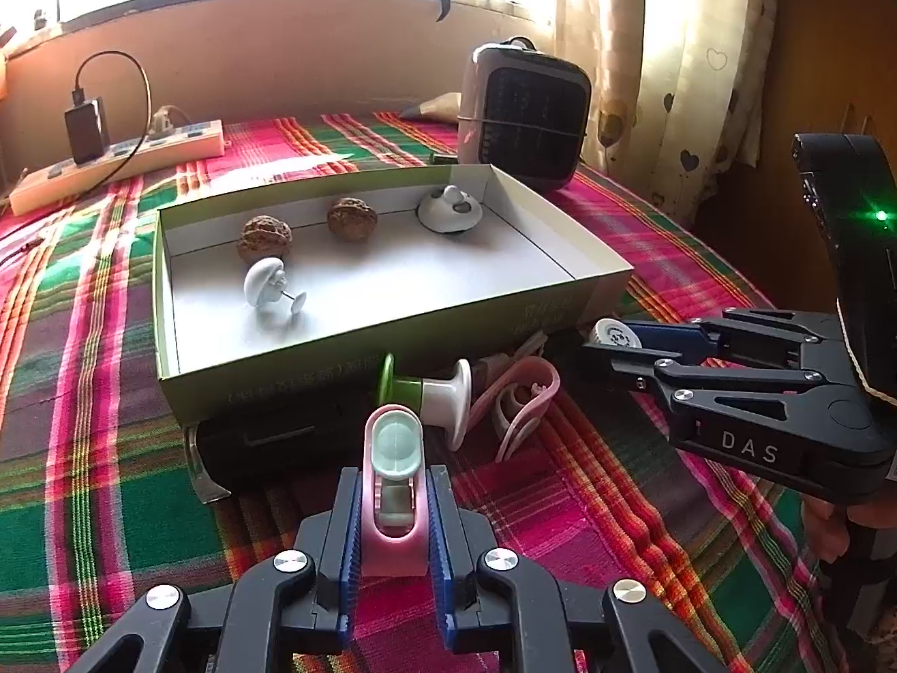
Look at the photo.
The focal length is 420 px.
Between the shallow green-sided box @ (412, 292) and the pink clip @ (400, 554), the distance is 15 cm.
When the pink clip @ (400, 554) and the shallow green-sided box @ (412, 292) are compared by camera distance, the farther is the shallow green-sided box.
